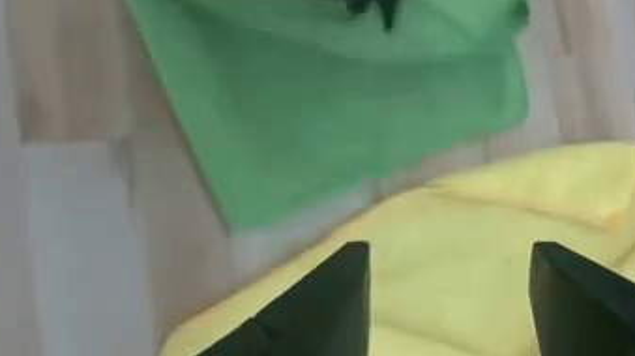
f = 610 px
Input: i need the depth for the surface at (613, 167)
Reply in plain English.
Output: It's roughly 346 millimeters from the lens.
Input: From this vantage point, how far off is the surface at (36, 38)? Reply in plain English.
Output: I'd estimate 274 millimeters.
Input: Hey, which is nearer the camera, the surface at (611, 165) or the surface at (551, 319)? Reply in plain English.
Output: The surface at (551, 319) is nearer the lens.
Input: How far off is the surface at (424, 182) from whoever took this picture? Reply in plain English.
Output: I'd estimate 323 millimeters.
